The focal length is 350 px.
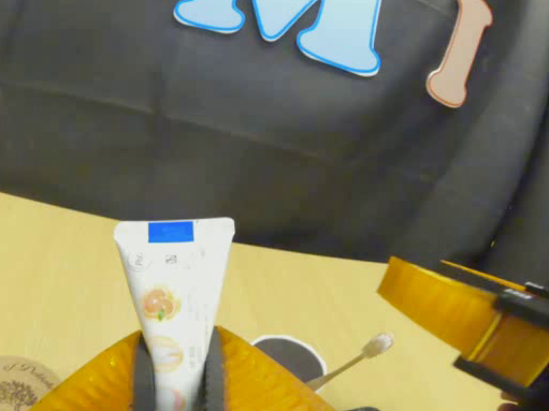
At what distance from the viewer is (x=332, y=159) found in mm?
753

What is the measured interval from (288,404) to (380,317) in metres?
0.585

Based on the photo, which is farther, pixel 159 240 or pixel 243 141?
pixel 243 141

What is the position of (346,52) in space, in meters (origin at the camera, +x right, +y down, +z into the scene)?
(0.169, -0.352, 0.646)

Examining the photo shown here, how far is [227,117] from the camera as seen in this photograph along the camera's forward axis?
2.121 ft

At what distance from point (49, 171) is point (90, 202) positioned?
115mm

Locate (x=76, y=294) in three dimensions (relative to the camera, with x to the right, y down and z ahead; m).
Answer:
(-0.253, 0.141, 0.387)

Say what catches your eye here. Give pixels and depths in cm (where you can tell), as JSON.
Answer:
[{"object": "coaster", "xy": [12, 382], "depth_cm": 22.8}, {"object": "toothpaste", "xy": [173, 293], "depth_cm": 10.8}, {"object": "toothbrush", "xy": [367, 351]}]

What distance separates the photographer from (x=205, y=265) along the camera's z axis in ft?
0.366

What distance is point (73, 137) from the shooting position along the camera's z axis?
1.873 ft

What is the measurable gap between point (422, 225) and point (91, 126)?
897 millimetres

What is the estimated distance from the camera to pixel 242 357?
0.392 ft

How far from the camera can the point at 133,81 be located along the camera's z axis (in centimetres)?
56.2

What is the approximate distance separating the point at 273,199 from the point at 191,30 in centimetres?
43.1

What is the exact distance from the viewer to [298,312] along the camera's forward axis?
1.759 feet

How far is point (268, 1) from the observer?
0.564 metres

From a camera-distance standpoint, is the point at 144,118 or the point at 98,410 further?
the point at 144,118

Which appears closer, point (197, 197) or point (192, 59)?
point (192, 59)
